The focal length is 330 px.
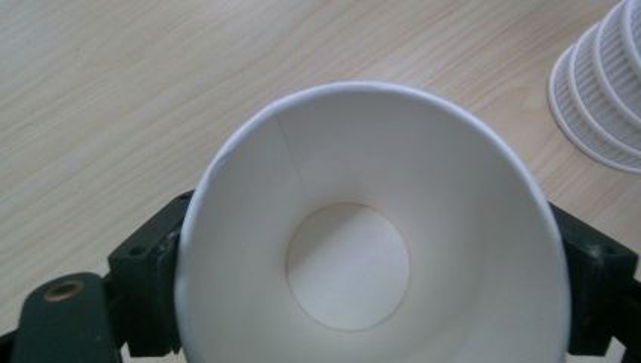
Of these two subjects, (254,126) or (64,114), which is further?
(64,114)

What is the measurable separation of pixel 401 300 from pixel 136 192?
0.446 feet

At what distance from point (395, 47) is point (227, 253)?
15.0cm

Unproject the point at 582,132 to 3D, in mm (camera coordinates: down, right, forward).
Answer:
(-23, 127, 157)

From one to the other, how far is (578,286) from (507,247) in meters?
0.015

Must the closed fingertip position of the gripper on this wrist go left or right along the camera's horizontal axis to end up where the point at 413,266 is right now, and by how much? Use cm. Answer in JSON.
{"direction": "right", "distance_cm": 2.6}

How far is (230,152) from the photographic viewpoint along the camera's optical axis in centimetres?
7.5

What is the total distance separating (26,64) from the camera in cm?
18.6

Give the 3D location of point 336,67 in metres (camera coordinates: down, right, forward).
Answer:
(-0.062, 0.009, 0.180)

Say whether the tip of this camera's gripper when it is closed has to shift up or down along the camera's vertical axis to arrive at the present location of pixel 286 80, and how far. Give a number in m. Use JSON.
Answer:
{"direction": "up", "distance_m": 0.061}

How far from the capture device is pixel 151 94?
0.588 ft

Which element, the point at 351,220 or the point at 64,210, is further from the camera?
the point at 64,210

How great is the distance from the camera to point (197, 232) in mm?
72

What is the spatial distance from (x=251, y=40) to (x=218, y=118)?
0.051 metres

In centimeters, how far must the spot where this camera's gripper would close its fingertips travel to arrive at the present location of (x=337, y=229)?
3.2

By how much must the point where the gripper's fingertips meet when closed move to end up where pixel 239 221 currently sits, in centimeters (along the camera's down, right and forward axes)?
(0.4, -3.2, -2.3)

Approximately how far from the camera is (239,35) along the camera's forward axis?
18.7 cm

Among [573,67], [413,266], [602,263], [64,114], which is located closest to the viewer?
[602,263]

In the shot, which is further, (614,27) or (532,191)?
(614,27)

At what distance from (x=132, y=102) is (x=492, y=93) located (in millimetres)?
195

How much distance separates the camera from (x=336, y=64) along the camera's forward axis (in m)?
0.180

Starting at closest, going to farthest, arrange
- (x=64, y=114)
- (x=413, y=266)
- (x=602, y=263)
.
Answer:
(x=602, y=263), (x=413, y=266), (x=64, y=114)

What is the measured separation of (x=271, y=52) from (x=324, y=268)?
12.2cm

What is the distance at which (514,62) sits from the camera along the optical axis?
0.177 meters

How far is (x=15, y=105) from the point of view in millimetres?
179

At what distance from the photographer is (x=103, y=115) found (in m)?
0.176

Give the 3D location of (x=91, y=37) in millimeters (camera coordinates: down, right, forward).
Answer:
(-84, -133, 190)
